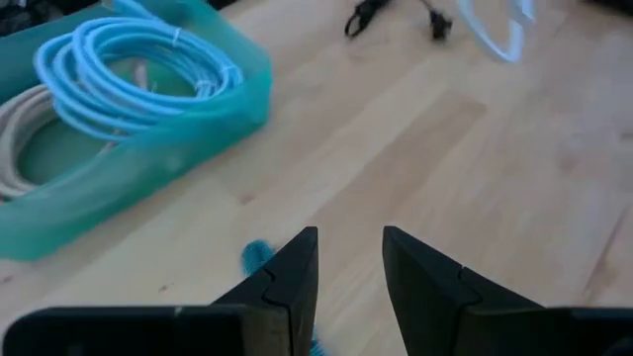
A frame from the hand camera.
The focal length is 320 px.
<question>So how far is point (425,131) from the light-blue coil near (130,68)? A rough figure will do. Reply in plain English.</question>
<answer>Point (425,131) and the light-blue coil near (130,68) are 29 cm apart.</answer>
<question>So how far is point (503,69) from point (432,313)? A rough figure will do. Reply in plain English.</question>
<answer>Point (503,69) and point (432,313) are 39 cm apart.</answer>
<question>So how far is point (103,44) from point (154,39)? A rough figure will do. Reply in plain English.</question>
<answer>Point (103,44) and point (154,39) are 5 cm apart.</answer>
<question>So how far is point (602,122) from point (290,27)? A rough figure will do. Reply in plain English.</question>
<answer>Point (602,122) and point (290,27) are 37 cm apart.</answer>
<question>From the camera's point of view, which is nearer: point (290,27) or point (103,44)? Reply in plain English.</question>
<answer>Of the two, point (290,27) and point (103,44), the one nearest the camera is point (103,44).</answer>
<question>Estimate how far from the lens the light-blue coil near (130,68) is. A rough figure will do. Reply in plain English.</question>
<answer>Relative to the camera, the light-blue coil near (130,68) sits at a depth of 30 cm.</answer>
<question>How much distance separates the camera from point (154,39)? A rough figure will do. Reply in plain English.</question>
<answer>Seen from the camera, point (154,39) lies at a depth of 30 cm.</answer>
